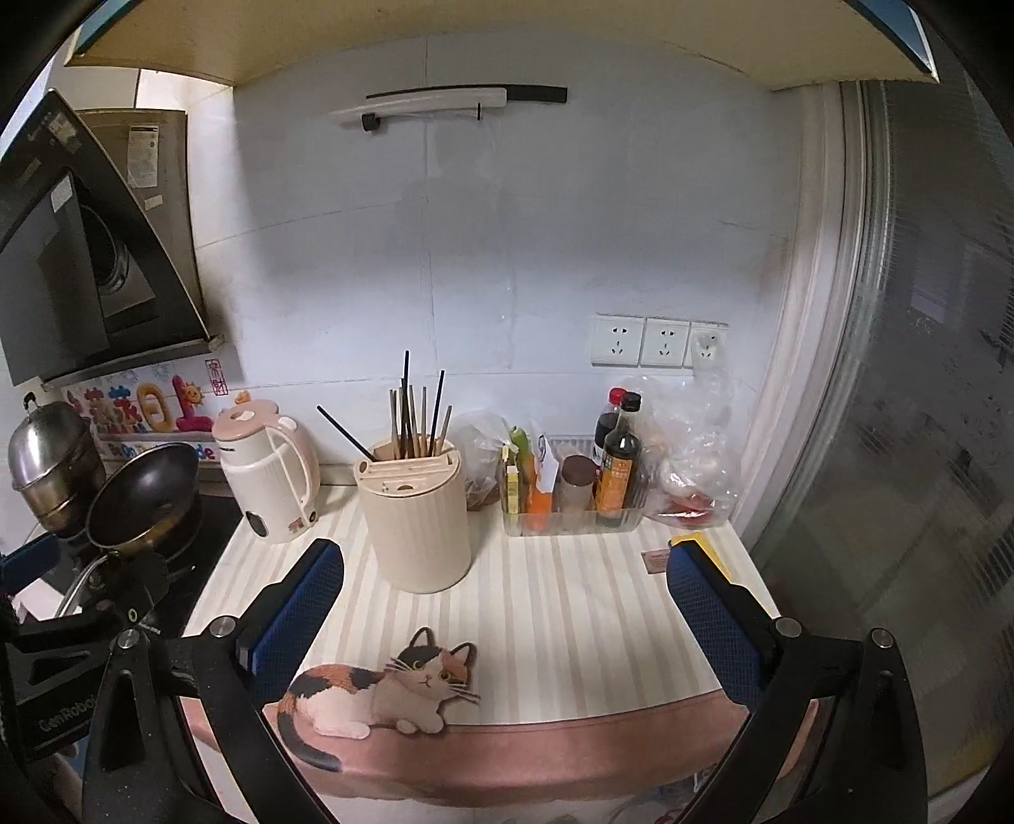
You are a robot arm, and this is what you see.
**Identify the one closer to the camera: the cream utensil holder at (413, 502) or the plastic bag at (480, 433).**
The cream utensil holder.

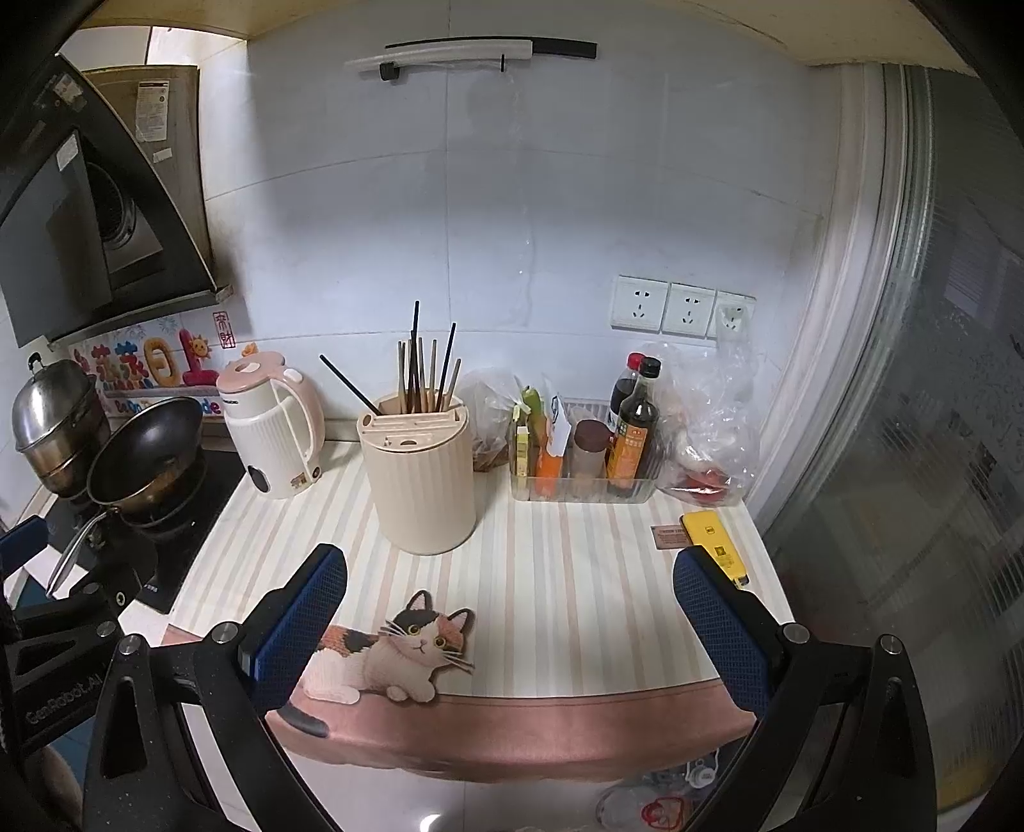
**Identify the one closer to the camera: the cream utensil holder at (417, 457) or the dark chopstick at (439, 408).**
The cream utensil holder.

